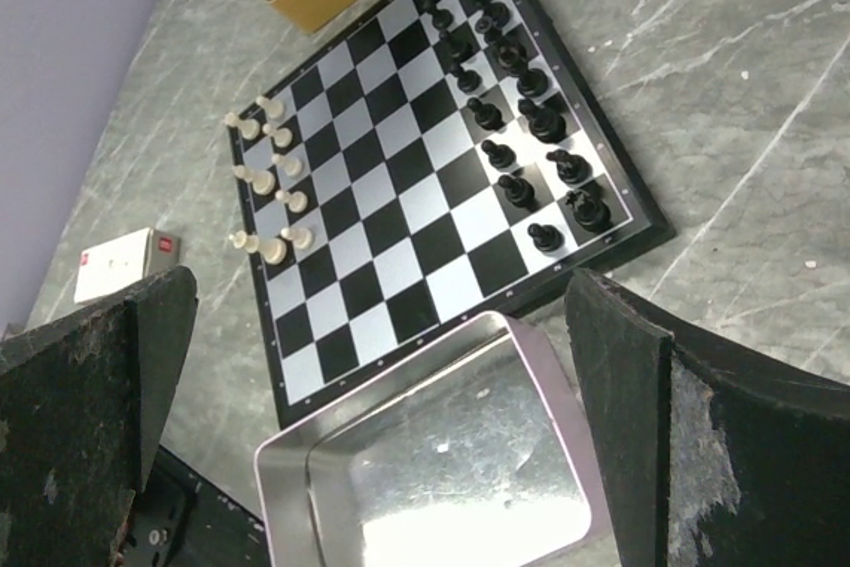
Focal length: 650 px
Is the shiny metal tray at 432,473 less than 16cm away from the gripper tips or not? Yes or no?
No
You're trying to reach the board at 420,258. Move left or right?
Right
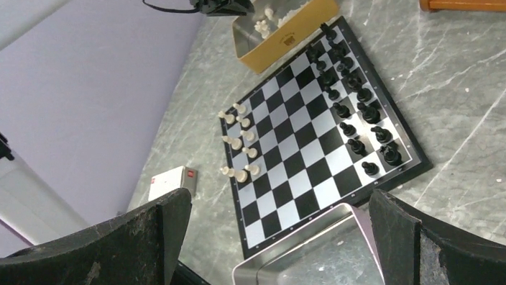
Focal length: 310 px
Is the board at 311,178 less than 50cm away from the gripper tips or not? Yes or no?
Yes
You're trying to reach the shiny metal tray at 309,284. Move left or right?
Right
